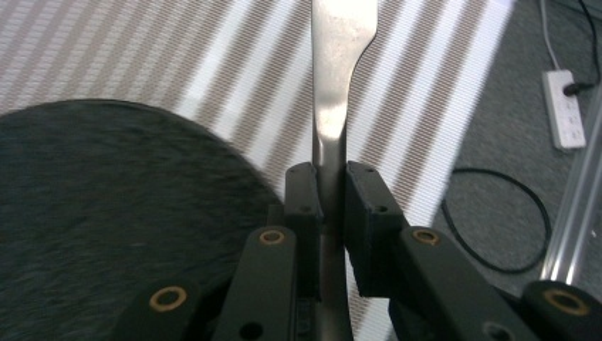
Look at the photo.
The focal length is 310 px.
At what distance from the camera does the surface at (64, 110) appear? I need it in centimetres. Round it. Maybe 14 centimetres.
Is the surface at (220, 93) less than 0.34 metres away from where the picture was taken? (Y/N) Y.
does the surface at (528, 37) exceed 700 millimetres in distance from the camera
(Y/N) N.
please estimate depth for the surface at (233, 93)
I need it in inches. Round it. The camera is 7 inches from the surface at (233, 93).
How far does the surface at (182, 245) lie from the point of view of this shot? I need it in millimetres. Roughly 148 millimetres from the viewpoint.
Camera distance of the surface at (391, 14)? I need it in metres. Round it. I'd estimate 0.18 metres.
